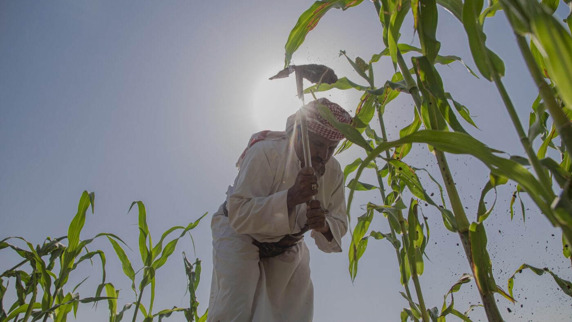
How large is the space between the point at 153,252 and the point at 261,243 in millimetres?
800

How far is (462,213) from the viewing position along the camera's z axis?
0.80 meters

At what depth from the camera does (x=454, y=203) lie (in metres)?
0.81

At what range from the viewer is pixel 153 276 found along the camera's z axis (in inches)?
83.6

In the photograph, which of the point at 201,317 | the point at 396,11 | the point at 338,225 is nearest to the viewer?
the point at 396,11

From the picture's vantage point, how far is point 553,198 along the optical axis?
531mm

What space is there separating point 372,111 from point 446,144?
1.01 meters

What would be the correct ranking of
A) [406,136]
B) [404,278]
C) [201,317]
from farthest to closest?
[201,317], [404,278], [406,136]

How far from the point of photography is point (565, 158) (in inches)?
42.5

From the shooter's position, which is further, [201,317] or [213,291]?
[201,317]

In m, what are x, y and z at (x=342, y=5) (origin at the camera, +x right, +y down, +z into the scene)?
(0.19, -0.53, 1.21)

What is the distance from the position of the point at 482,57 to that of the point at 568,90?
185 millimetres

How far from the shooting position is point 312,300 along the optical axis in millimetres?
1904

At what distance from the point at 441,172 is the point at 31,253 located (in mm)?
1877

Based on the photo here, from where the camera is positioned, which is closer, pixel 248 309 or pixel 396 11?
pixel 396 11

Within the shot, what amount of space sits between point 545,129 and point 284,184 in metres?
1.14

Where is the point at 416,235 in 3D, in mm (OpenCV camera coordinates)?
(492, 280, 1341)

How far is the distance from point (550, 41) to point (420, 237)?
1079 millimetres

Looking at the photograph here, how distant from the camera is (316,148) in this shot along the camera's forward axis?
1.80 m

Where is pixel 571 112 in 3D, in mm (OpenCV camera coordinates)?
(791, -134, 985)

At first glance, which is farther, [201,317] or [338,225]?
[201,317]

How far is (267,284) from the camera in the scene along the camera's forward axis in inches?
71.6

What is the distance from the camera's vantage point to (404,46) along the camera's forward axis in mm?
1270
